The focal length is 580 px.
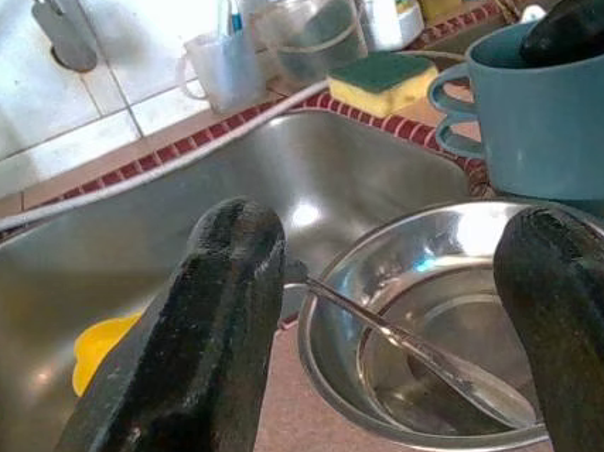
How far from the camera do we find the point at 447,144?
0.349 m

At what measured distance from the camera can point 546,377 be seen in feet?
0.273

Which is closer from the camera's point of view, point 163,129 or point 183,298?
point 183,298

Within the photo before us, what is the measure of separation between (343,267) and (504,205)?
86 millimetres

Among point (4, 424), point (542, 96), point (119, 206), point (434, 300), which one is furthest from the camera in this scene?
point (119, 206)

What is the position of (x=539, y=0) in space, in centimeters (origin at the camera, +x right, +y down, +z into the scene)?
(31.7, -30.2, 71.9)

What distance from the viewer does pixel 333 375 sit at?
0.764 ft

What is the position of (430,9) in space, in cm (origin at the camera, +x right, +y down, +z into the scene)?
(16.7, -28.2, 71.2)

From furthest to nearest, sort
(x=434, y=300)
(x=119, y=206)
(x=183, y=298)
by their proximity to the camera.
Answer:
(x=119, y=206)
(x=434, y=300)
(x=183, y=298)

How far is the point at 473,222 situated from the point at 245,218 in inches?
8.30

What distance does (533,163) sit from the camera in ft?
0.888

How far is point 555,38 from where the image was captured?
0.862ft

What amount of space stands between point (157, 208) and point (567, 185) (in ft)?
1.393

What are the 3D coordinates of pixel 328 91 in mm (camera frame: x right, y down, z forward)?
(28, -140, 581)

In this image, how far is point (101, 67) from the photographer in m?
0.605

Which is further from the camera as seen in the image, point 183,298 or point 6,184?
point 6,184

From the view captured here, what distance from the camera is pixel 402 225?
0.287 metres

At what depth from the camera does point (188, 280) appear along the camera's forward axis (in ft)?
0.246

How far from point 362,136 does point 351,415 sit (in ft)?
1.178

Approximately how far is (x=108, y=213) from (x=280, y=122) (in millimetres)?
195

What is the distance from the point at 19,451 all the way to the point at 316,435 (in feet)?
1.151

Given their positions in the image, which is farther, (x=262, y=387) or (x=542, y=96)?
(x=542, y=96)

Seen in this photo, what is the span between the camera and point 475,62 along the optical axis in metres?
0.273
